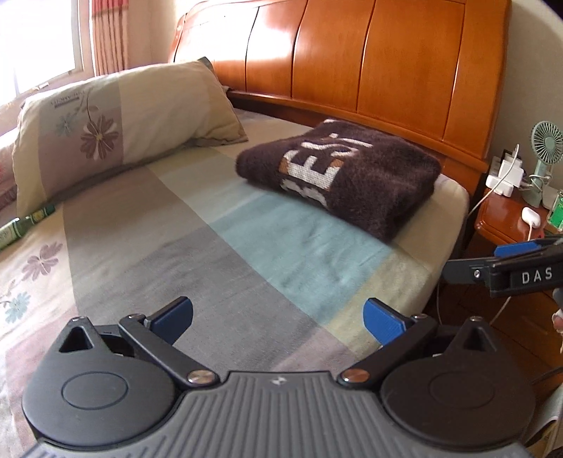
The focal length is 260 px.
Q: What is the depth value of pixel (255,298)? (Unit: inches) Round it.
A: Around 12 inches.
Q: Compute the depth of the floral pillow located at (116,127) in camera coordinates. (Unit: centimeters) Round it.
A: Around 51 centimeters.
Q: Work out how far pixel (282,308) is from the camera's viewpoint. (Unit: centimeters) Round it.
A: Around 29 centimeters.
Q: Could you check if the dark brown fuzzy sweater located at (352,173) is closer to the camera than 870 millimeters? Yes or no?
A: Yes.
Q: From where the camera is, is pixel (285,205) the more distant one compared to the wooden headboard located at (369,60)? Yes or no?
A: No.
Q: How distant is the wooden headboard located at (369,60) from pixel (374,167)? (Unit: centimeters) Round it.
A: Around 41 centimeters.
